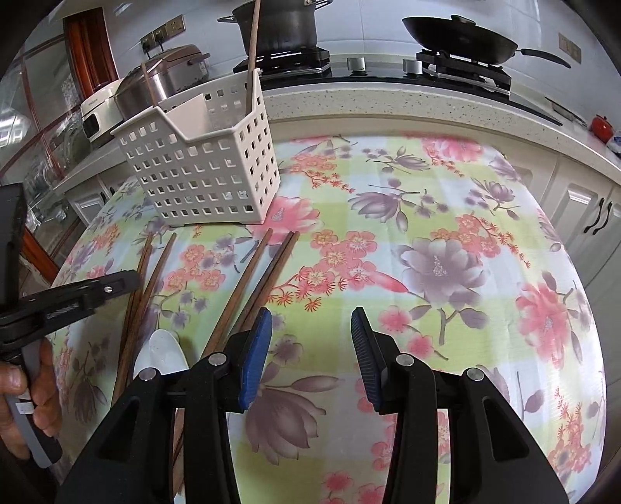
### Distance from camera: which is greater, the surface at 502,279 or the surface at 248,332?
The surface at 502,279 is further.

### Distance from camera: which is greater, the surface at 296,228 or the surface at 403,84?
The surface at 403,84 is further.

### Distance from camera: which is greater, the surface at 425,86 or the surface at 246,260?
The surface at 425,86 is further.

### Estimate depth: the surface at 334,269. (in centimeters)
19.7 centimeters from the camera.

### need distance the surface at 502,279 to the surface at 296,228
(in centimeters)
It's about 20.4 centimeters.

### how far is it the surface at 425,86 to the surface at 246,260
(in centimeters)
37.0 centimeters or so.

